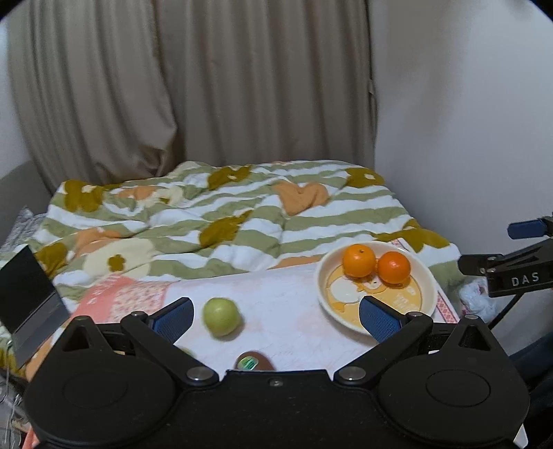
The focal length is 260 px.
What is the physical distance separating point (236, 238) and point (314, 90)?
1.01 m

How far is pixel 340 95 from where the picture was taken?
4.167 feet

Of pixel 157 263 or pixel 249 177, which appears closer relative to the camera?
pixel 157 263

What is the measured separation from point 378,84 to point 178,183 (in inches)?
45.05

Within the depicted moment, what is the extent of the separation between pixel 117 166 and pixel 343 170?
1.23 m

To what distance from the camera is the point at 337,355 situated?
0.32 meters

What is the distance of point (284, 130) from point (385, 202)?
0.75 meters

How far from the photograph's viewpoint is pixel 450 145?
0.74 meters

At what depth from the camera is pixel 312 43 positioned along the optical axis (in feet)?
3.51

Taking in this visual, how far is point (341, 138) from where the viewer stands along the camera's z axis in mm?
1443

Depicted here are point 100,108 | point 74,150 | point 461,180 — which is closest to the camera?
point 461,180

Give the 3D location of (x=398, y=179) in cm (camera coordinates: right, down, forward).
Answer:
(60.5, -30.6, 117.0)

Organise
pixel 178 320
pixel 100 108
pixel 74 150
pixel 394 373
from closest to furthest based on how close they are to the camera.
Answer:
1. pixel 394 373
2. pixel 178 320
3. pixel 100 108
4. pixel 74 150

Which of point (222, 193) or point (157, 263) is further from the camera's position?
point (222, 193)

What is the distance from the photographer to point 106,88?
0.96 meters

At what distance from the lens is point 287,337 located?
0.35 meters

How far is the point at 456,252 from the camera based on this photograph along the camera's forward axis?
0.57 m

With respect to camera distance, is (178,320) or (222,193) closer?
(178,320)

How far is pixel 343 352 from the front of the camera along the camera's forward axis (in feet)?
1.05

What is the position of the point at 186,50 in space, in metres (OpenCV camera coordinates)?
(-0.453, -0.953, 0.982)

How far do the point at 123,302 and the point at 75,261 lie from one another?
574mm

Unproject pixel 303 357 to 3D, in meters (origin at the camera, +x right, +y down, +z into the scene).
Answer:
(0.035, 0.156, 0.319)

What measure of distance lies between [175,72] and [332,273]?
129.7 cm
